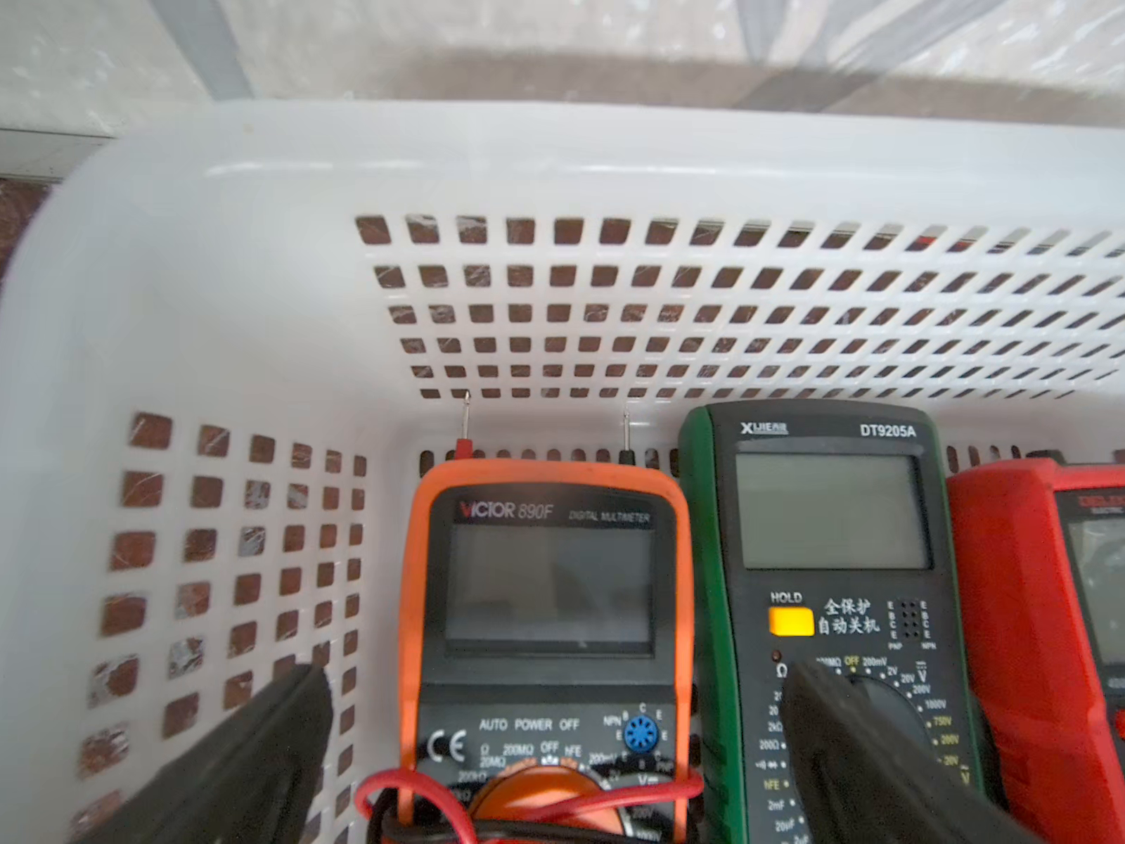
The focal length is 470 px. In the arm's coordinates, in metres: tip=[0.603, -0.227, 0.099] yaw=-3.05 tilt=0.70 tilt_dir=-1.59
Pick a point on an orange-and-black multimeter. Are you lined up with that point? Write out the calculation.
Orange-and-black multimeter: pixel (545, 610)
Where the gripper would land if it went straight down: (544, 653)
Error right in the picture ~ 0.000 m
Error up in the picture ~ 0.010 m
Picture right, in the arm's axes = (cos(yaw), sin(yaw)) = (cos(-3.05), sin(-3.05)) = (-0.996, -0.091)
Picture up, in the arm's axes = (-sin(yaw), cos(yaw)) = (0.091, -0.996)
Move = error right * picture right + error up * picture up = 0.000 * (-0.996, -0.091) + 0.010 * (0.091, -0.996) = (0.001, -0.010) m
Goal = tip + move = (0.603, -0.227) + (0.001, -0.010) = (0.604, -0.237) m
Length of the move = sqrt(0.001**2 + (-0.010)**2) = 0.010 m
Lined up (within 0.02 m)? 0.010 < 0.02, so yes
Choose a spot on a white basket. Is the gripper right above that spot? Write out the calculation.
White basket: pixel (203, 300)
Where the gripper would land if it went straight down: (544, 653)
Error right in the picture ~ -0.070 m
Error up in the picture ~ 0.071 m
Picture right, in the arm's axes = (cos(yaw), sin(yaw)) = (cos(-3.05), sin(-3.05)) = (-0.996, -0.091)
Picture up, in the arm's axes = (-sin(yaw), cos(yaw)) = (0.091, -0.996)
Move = error right * picture right + error up * picture up = -0.070 * (-0.996, -0.091) + 0.071 * (0.091, -0.996) = (0.076, -0.064) m
Goal = tip + move = (0.603, -0.227) + (0.076, -0.064) = (0.679, -0.291) m
Length of the move = sqrt(0.076**2 + (-0.064)**2) = 0.099 m
Lined up (within 0.02 m)? 0.099 >= 0.02, so no
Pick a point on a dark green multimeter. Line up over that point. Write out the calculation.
Dark green multimeter: pixel (813, 482)
Where the gripper would land if it went straight down: (544, 653)
Error right in the picture ~ 0.090 m
Error up in the picture ~ 0.043 m
Picture right, in the arm's axes = (cos(yaw), sin(yaw)) = (cos(-3.05), sin(-3.05)) = (-0.996, -0.091)
Picture up, in the arm's axes = (-sin(yaw), cos(yaw)) = (0.091, -0.996)
Move = error right * picture right + error up * picture up = 0.090 * (-0.996, -0.091) + 0.043 * (0.091, -0.996) = (-0.086, -0.051) m
Goal = tip + move = (0.603, -0.227) + (-0.086, -0.051) = (0.517, -0.278) m
Length of the move = sqrt((-0.086)**2 + (-0.051)**2) = 0.100 m
Lined up already (within 0.02 m)? 0.100 >= 0.02, so no
